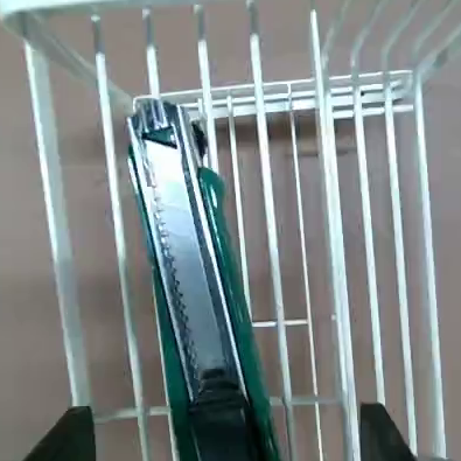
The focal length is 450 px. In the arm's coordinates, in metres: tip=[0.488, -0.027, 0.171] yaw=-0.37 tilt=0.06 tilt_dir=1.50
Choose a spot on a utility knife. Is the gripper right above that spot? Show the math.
Utility knife: at (190, 341)
Spot straight below the gripper: (231, 407)
Error right in the image ≈ -0.014 m
Error up in the image ≈ 0.022 m
Image right, in the arm's axes = (cos(yaw), sin(yaw)) = (cos(-0.37), sin(-0.37)) = (0.932, -0.362)
Image up, in the arm's axes = (-sin(yaw), cos(yaw)) = (0.362, 0.932)
Move = error right × image right + error up × image up = -0.014 × (0.932, -0.362) + 0.022 × (0.362, 0.932) = (-0.005, 0.026) m
Goal = tip + move = (0.488, -0.027) + (-0.005, 0.026) = (0.483, -0.001) m
Length of the move = √((-0.005)² + 0.026²) = 0.026 m
Lined up (within 0.02 m)? 0.026 ≥ 0.02, so no
